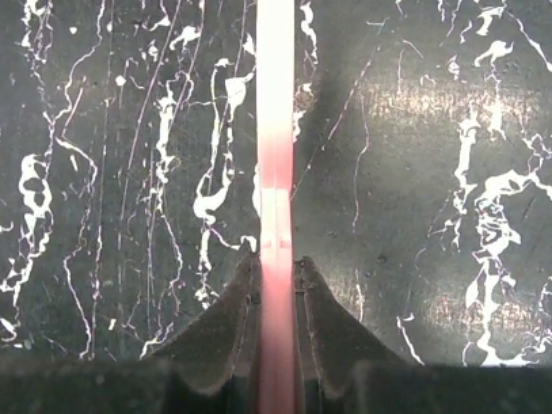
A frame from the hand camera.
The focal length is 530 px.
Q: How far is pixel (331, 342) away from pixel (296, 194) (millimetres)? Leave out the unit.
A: 250
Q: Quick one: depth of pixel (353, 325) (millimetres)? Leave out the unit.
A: 98
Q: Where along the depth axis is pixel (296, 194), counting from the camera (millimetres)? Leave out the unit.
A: 336
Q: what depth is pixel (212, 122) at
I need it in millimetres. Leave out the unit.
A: 343
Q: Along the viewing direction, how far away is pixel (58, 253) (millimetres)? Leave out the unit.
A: 374
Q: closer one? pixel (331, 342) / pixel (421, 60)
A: pixel (331, 342)
